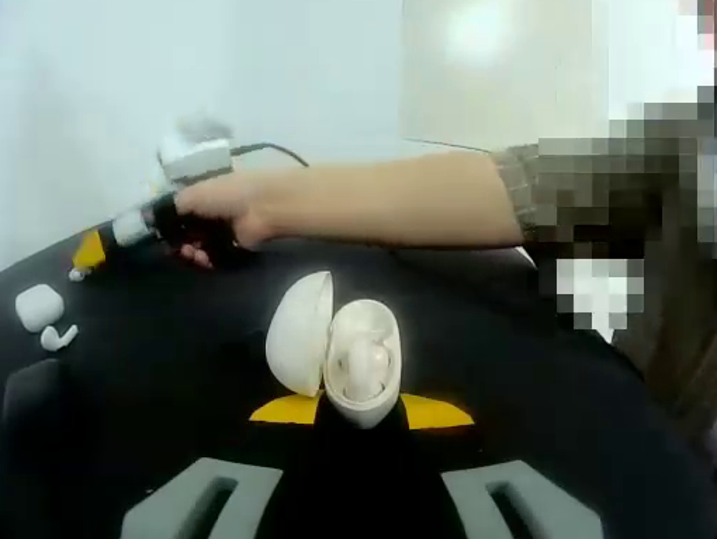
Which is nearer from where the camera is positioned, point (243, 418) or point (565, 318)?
point (243, 418)

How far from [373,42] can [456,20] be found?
0.231 meters

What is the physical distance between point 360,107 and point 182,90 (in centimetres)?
45.2

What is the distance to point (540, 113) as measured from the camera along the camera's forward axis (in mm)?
603

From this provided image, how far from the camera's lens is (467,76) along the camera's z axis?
59.7 cm

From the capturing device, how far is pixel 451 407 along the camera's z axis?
0.298 ft

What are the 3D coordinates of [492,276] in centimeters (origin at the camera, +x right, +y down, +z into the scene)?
(12.8, 0.8, 26.4)

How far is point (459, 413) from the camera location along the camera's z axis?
8.7cm

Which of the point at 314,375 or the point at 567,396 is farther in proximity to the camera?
the point at 567,396

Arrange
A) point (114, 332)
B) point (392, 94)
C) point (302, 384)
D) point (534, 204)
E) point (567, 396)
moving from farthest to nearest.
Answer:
point (392, 94) > point (534, 204) > point (114, 332) > point (567, 396) > point (302, 384)

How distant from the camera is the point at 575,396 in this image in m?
0.116

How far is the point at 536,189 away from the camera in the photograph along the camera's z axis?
0.602ft

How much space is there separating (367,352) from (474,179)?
0.164m

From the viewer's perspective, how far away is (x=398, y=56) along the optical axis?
596mm

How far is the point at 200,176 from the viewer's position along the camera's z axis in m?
0.213

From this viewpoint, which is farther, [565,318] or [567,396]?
[565,318]

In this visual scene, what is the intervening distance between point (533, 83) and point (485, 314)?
0.738m

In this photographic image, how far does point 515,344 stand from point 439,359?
0.055 meters

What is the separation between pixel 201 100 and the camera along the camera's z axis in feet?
1.977

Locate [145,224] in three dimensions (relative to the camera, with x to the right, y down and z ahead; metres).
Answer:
(-0.168, -0.033, 0.189)

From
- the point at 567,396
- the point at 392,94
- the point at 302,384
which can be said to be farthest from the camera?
the point at 392,94

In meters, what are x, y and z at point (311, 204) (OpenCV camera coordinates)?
(-0.035, -0.048, 0.218)

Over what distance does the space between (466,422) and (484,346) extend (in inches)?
3.57
